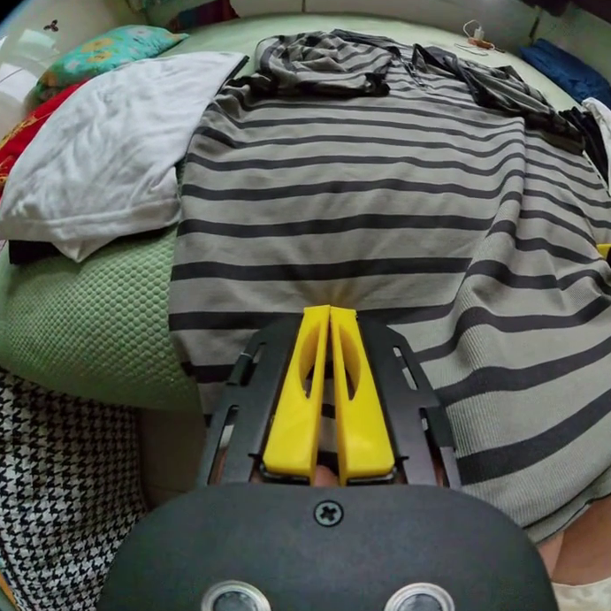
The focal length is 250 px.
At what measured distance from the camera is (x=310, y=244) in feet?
0.674

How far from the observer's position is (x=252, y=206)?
8.74 inches

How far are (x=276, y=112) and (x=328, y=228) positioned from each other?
0.202 metres

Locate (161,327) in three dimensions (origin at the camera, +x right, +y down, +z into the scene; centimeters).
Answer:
(-13.2, 1.8, 20.7)

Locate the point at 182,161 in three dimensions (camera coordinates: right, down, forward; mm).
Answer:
(-142, -163, 240)

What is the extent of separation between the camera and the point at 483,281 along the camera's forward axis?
160 millimetres

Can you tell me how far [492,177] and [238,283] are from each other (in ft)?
0.976

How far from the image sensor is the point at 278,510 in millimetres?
44

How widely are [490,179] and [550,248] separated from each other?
0.340 feet

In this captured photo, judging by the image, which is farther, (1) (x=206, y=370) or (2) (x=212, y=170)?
(2) (x=212, y=170)

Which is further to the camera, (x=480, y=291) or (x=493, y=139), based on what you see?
(x=493, y=139)

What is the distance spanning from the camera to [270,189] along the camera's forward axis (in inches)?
8.93

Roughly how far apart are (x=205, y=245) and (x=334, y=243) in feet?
0.364

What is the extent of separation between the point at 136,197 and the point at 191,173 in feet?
0.214

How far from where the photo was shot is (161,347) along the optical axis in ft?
0.681

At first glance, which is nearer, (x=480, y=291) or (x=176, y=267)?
(x=480, y=291)

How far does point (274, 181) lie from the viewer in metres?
0.229

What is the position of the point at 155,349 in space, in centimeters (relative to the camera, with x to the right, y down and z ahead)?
(-14.2, 3.8, 20.8)

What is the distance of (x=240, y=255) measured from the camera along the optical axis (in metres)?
0.208

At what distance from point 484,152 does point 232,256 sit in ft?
1.090

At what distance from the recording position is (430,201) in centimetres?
20.3
